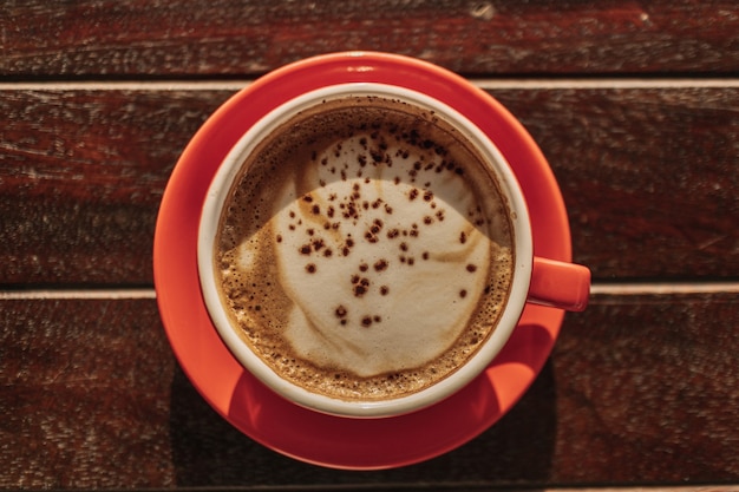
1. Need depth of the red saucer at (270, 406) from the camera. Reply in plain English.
Maybe 35.3 centimeters.
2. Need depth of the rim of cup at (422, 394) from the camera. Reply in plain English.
Maybe 32.8 centimeters.
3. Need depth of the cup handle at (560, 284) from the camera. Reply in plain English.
Maybe 33.2 centimeters.
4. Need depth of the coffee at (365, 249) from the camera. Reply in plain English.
Maybe 33.9 centimeters.
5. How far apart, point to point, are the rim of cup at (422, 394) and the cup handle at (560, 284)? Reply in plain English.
~5.7 centimeters
